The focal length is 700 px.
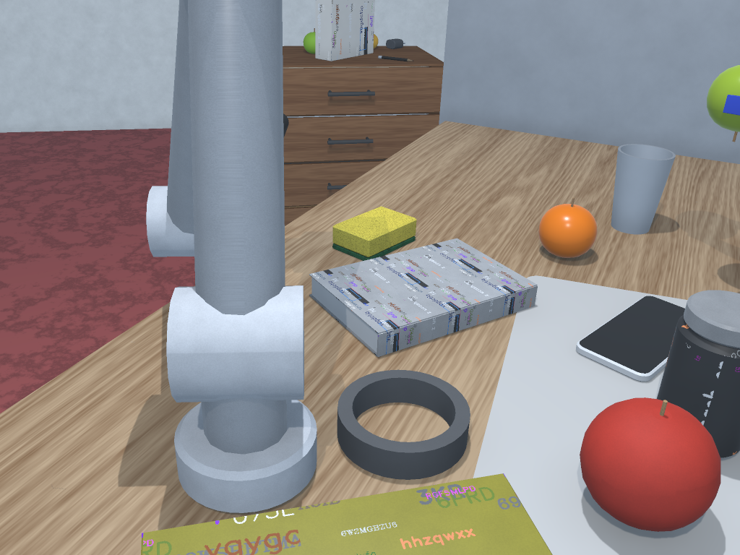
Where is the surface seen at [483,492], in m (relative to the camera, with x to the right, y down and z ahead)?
(0.055, 0.104, 0.341)

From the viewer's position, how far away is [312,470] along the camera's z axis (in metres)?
0.476

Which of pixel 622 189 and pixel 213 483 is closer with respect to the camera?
pixel 213 483

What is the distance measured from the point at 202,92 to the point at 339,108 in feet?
5.133

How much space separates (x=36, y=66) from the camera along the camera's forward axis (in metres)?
3.406

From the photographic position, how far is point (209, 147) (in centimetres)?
40.6

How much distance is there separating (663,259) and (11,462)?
27.35 inches

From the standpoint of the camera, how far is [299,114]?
1.910 meters

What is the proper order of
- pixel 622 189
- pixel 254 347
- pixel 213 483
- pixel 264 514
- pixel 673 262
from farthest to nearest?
pixel 622 189, pixel 673 262, pixel 213 483, pixel 254 347, pixel 264 514

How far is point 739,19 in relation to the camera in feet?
3.562

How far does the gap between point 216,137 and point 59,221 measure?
2.382 metres

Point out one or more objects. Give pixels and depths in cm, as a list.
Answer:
- sponge (373, 233): 78.6 cm
- phone (634, 339): 64.2 cm

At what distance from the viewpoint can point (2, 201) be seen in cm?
269.9

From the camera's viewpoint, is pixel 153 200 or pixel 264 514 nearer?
pixel 264 514

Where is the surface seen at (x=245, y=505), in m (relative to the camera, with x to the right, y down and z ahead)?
(-0.079, 0.145, 0.445)

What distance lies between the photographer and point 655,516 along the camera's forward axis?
0.416 m

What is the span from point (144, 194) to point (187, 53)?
2.462 meters

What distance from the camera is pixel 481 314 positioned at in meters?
0.669
